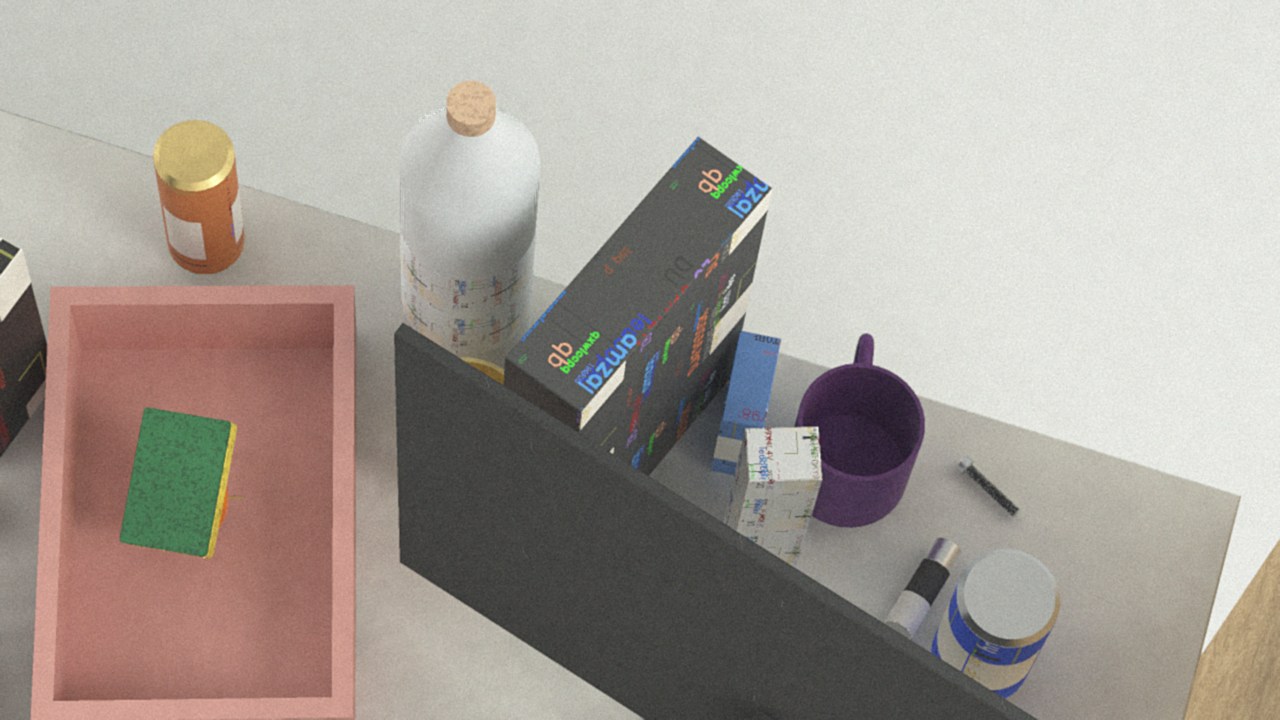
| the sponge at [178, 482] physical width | 0.2 feet. |
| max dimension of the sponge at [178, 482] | 0.3 feet. |
